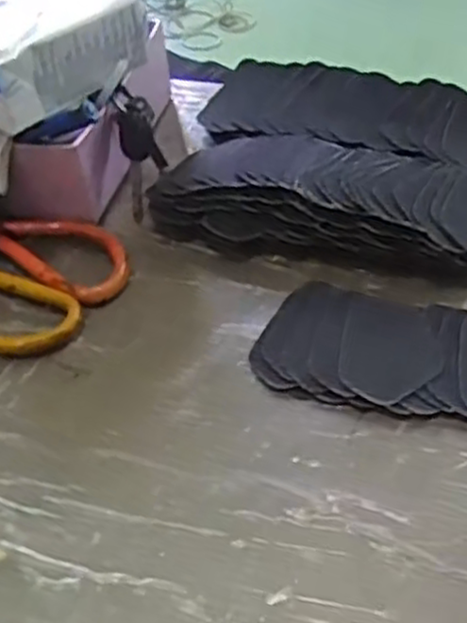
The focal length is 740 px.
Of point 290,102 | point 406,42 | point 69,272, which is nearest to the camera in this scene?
point 69,272

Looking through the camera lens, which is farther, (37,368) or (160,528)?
(37,368)

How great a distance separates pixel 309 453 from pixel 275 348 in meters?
0.063

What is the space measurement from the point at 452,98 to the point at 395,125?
0.045 meters

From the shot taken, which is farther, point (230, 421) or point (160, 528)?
point (230, 421)

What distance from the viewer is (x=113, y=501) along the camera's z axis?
340 millimetres

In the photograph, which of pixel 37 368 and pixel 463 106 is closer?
pixel 37 368

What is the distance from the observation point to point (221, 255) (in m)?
0.450

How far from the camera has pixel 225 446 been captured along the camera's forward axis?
355 mm

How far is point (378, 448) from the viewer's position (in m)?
0.348

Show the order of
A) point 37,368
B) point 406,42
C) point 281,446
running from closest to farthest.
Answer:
point 281,446, point 37,368, point 406,42

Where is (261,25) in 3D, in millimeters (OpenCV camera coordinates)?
(43, -415, 1086)

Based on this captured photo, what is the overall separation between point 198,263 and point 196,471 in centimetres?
14.4

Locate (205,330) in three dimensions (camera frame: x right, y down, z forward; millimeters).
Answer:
(-15, 11, 410)

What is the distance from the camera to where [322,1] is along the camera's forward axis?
3.330ft

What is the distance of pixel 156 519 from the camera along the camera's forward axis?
33.2 cm

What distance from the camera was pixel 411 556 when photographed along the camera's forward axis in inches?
12.18

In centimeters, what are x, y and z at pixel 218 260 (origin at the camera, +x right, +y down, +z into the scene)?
(-0.8, -3.0, 44.8)

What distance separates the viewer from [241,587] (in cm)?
30.7

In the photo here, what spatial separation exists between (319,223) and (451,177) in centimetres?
9.2

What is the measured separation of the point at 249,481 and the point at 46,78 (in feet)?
0.783

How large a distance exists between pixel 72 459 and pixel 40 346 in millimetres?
71

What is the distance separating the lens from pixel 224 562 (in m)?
0.316
